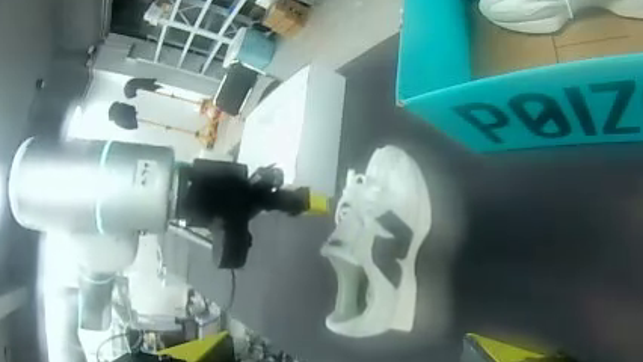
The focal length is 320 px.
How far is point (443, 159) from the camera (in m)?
0.452
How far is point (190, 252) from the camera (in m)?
1.730
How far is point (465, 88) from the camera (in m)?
0.251
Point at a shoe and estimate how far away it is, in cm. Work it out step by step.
Location: (384, 213)
Edge pixels: (359, 336), (392, 146)
Apparent size = √((392 - 359)² + (336 - 146)²) = 193 px
Actual size ≈ 28.4 cm
Distance from the camera = focal length · actual size / apparent size = 320 · 28.4 / 193 = 47.1 cm
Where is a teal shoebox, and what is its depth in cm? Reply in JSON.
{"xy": [485, 115], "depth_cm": 29.2}
